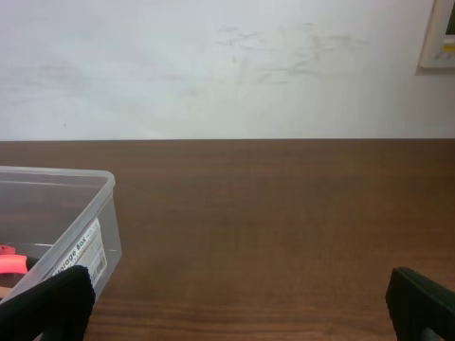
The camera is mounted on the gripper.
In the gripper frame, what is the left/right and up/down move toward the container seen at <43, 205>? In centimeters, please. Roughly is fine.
21 cm left, 10 cm down.
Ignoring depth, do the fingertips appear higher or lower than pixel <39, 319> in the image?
Higher.
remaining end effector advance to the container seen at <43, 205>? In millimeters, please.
211 mm.
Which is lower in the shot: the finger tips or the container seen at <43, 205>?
The finger tips.
